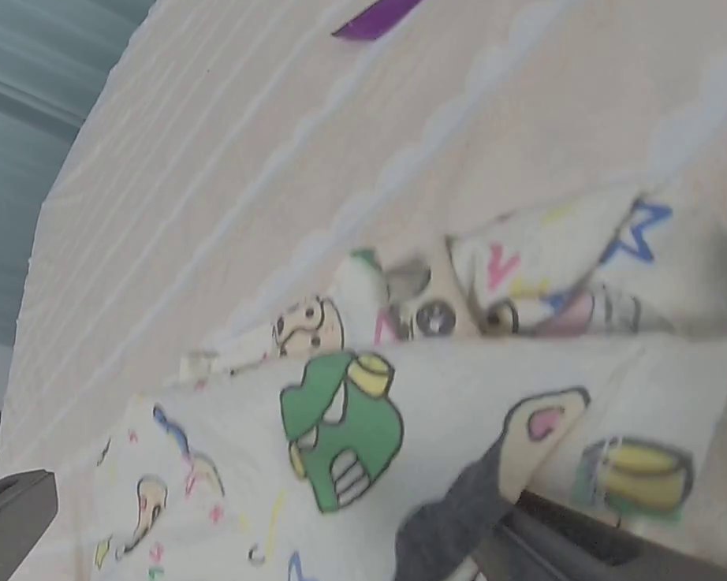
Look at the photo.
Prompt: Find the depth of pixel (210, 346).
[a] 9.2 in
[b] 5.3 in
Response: [a]

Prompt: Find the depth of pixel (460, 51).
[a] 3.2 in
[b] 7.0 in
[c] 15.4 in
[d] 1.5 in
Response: [b]

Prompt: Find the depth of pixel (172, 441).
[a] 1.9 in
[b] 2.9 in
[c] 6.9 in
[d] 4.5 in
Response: [c]

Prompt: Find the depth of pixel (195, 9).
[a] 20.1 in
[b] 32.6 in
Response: [a]

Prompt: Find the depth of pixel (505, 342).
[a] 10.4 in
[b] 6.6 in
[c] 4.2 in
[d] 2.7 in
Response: [c]

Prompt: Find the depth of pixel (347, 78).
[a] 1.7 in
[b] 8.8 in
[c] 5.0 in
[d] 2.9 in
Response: [b]

